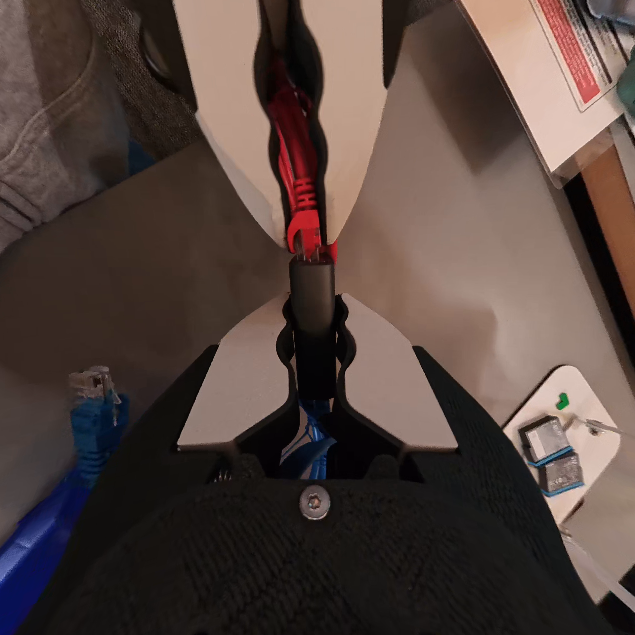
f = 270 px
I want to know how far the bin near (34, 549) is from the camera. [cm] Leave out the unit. 17.5
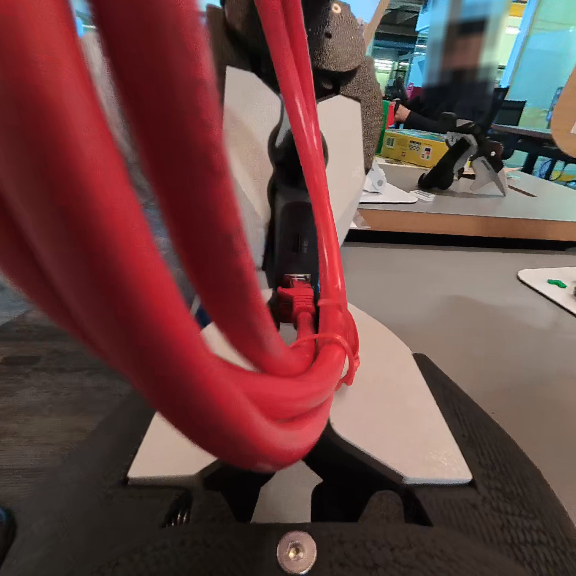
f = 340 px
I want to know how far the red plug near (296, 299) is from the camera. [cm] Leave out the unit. 11.7
